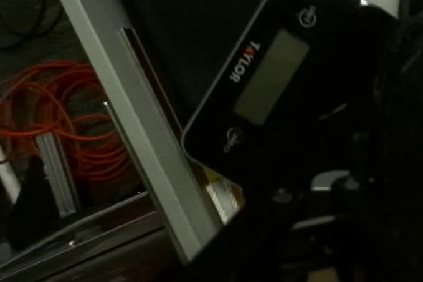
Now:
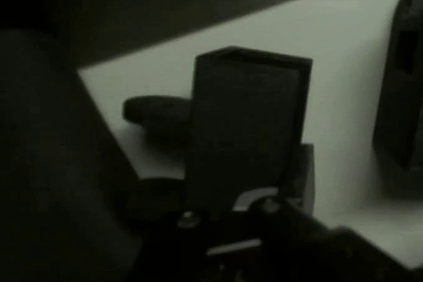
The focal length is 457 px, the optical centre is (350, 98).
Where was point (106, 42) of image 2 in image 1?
out of view
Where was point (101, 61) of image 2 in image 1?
out of view
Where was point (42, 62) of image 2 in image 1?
out of view
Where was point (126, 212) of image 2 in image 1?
out of view
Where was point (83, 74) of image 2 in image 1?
out of view
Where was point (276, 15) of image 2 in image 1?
out of view
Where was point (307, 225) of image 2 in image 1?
on the gripper
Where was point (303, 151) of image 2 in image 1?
on the gripper
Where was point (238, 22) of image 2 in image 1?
out of view
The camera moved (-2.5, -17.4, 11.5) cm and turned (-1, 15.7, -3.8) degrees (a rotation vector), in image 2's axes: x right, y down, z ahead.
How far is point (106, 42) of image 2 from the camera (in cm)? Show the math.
In image 1: out of view, so can't triangulate
Depth by eye ≈ 17.0 cm
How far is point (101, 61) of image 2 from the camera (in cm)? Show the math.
In image 1: out of view, so can't triangulate
Depth by eye ≈ 17.1 cm
